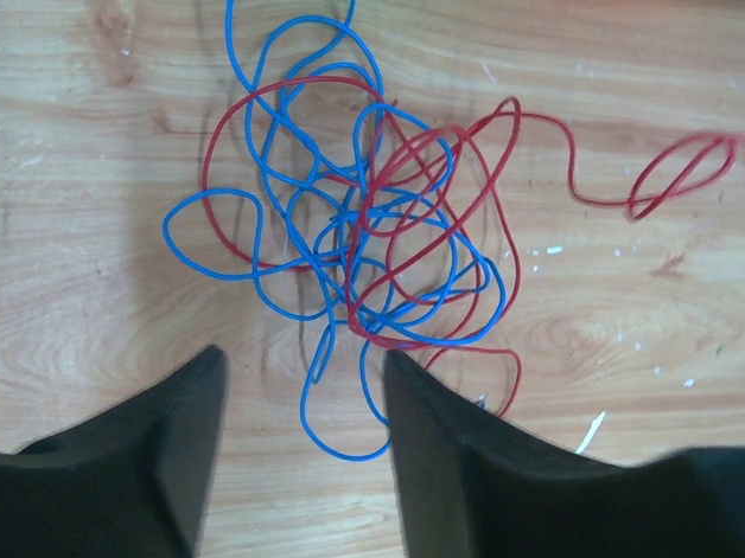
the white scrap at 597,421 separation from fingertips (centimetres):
20.4
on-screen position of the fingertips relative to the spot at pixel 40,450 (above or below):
above
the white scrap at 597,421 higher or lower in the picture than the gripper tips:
lower
